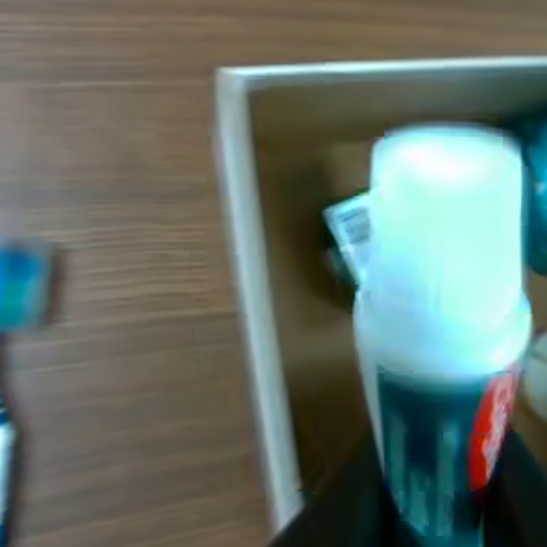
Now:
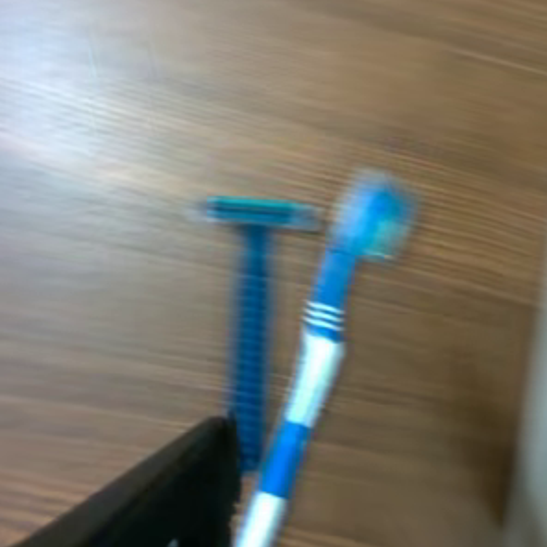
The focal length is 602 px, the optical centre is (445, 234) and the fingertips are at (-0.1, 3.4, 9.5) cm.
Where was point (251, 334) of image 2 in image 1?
out of view
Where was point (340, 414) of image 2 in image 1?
[45, 498]
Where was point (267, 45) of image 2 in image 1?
out of view
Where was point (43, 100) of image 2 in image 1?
out of view
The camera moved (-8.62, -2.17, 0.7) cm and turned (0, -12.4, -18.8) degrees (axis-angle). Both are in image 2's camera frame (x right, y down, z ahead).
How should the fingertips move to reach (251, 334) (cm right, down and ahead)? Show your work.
In image 1: out of view, so can't triangulate
Depth by eye ≈ 25.7 cm
Right of the camera = (x - centre x) · depth / focal length = (251 - 445) · 25.7 / 602 = -8.3 cm
Down from the camera = (y - centre y) · depth / focal length = (334 - 234) · 25.7 / 602 = 4.3 cm
Offset = (right, down, depth) - fingertips = (-8.3, 4.3, 25.7) - (-0.1, 3.4, 9.5) = (-8.2, 0.9, 16.2) cm
Would the fingertips close on that exact spot? no
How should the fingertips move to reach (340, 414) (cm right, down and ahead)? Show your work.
In image 1: (45, 498)
Lens distortion: small
Corrected for the turn = (45, 498) rotated by (0, 12.4, 18.8) degrees = (156, 360)
Parallax in x = 156 - 340 = -184 px
Pixels from centre = 156 - 445 = -289 px
Depth = (focal length · move right - pixels from centre · move ahead) / parallax = (602 · (-8.62) - (-289) · 0.7) / (-184) = (-5189.24 - (-202.3)) / (-184) = -4986.94 / (-184) = 27.1 cm
Right of the camera = (x - centre x) · depth / focal length = (340 - 445) · 27.1 / 602 = -4.7 cm
Down from the camera = (y - centre y) · depth / focal length = (414 - 234) · 27.1 / 602 = 8.1 cm
Offset = (right, down, depth) - fingertips = (-4.7, 8.1, 27.1) - (-0.1, 3.4, 9.5) = (-4.6, 4.7, 17.6) cm
Would the fingertips close on that exact spot? no
